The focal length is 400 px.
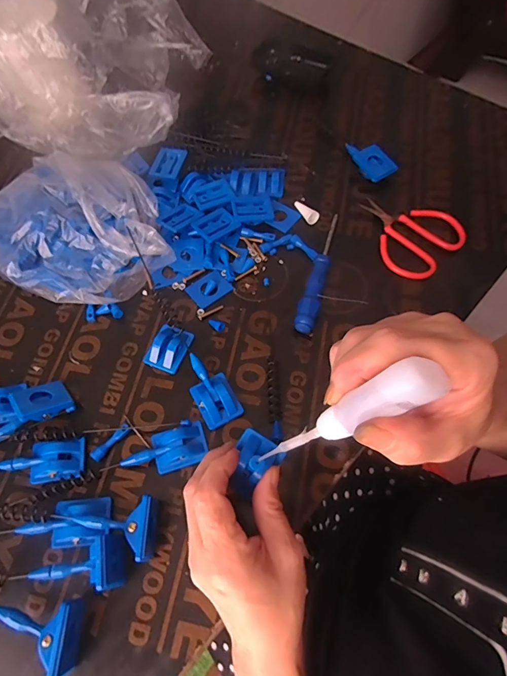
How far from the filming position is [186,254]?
429 millimetres

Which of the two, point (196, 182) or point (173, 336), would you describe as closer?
point (173, 336)

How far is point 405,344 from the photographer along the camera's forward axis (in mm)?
178

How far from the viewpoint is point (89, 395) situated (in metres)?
0.362

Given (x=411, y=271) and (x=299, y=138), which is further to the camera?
(x=299, y=138)

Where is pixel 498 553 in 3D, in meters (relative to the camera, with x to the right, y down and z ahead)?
(0.150, 0.132, 0.237)

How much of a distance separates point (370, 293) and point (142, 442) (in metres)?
0.263

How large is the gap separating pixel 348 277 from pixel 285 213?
4.31 inches

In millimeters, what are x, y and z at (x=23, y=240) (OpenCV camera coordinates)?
(-231, -97, 401)

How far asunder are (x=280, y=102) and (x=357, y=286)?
0.305 metres

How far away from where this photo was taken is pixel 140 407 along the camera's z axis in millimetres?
355

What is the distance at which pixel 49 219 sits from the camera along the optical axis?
40.3 cm

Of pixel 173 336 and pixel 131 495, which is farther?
pixel 173 336

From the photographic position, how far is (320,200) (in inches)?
18.07

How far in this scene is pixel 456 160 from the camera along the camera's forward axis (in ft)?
1.561

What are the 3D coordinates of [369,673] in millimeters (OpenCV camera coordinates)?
(75, 218, 248)

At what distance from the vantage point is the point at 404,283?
40.5 centimetres

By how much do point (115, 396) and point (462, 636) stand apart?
30.6 centimetres

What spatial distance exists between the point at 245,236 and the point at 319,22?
167.5cm

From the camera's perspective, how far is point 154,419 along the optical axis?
349 mm

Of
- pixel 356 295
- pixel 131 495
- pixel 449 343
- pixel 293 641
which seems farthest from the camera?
pixel 356 295

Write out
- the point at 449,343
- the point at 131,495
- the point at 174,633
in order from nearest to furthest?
1. the point at 449,343
2. the point at 174,633
3. the point at 131,495

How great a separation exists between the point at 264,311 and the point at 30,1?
433 mm
